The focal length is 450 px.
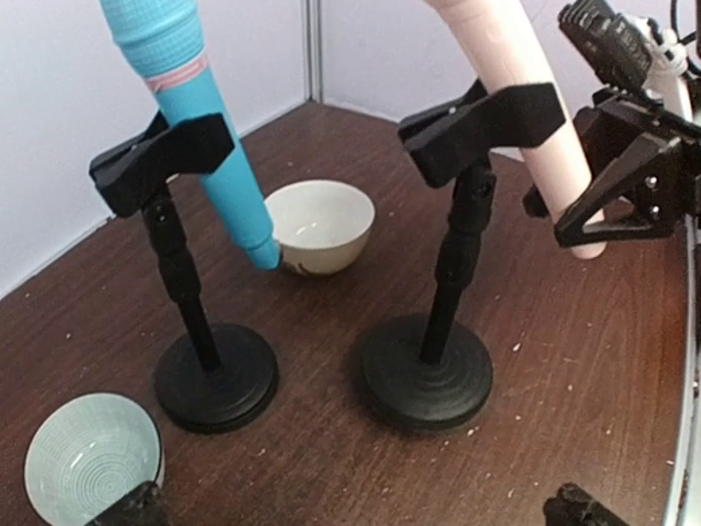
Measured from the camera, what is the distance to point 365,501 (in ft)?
0.978

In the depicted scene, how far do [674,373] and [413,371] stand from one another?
28.0 cm

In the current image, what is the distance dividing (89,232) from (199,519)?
42.1 cm

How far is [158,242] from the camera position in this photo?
26.0 centimetres

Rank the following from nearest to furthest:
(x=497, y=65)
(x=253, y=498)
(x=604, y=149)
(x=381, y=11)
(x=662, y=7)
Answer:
(x=497, y=65), (x=604, y=149), (x=253, y=498), (x=662, y=7), (x=381, y=11)

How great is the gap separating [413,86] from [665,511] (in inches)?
29.23

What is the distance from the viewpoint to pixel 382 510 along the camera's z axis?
292 mm

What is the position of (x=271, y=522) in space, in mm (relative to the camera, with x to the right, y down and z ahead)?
(-57, 185, 284)

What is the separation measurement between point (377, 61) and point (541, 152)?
658 millimetres

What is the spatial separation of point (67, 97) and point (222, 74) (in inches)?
10.65

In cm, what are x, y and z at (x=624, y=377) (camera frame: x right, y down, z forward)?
(26.4, 10.8, 37.2)

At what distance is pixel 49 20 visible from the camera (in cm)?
40.1

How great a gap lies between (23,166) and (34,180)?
25mm

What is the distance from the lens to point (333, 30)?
0.793 metres

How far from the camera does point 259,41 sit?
710mm

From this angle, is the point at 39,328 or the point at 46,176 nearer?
the point at 39,328

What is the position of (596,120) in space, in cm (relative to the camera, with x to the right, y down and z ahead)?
(14.8, -8.7, 23.7)

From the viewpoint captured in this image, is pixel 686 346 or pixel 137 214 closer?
pixel 686 346

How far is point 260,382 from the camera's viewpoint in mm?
358

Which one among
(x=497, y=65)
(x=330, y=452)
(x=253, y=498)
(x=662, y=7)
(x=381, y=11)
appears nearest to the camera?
(x=497, y=65)

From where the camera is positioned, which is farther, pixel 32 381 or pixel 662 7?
pixel 662 7

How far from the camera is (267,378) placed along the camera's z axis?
36.3 centimetres

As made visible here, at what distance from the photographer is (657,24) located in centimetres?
17.4
